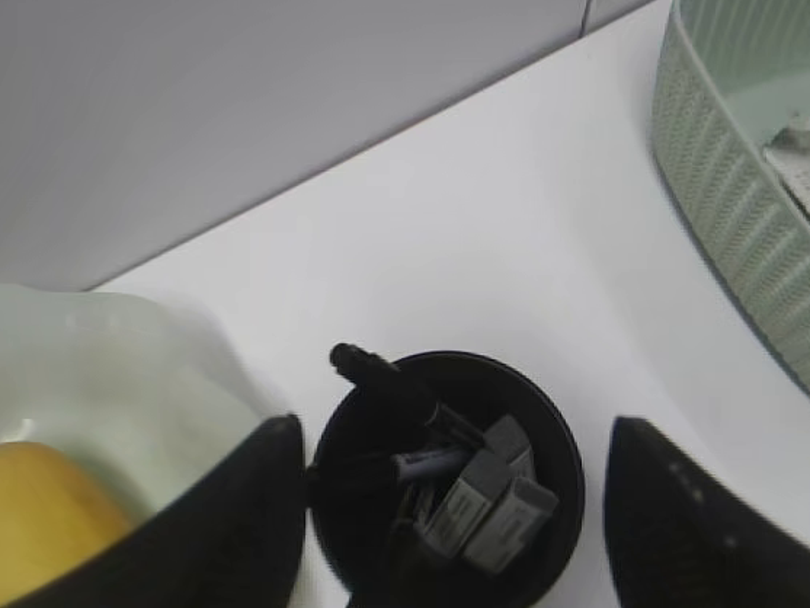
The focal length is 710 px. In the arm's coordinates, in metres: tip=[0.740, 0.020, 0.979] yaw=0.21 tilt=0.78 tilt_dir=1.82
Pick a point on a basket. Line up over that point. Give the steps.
Basket: at (774, 41)
Going straight down, the gripper lands at: (459, 535)
Gap right in the picture ≈ 0.162 m
Gap up in the picture ≈ 0.247 m
Picture right, in the arm's axes = (cos(yaw), sin(yaw)) = (cos(0.21), sin(0.21)) = (0.978, 0.208)
Picture up, in the arm's axes = (-sin(yaw), cos(yaw)) = (-0.208, 0.978)
Move = gap right × picture right + gap up × picture up = 0.162 × (0.978, 0.208) + 0.247 × (-0.208, 0.978) = (0.107, 0.275) m
Goal = tip + move = (0.740, 0.020) + (0.107, 0.275) = (0.847, 0.295) m
Distance to move = √(0.107² + 0.275²) = 0.295 m
Lined up already (within 0.02 m)? 0.295 ≥ 0.02, so no
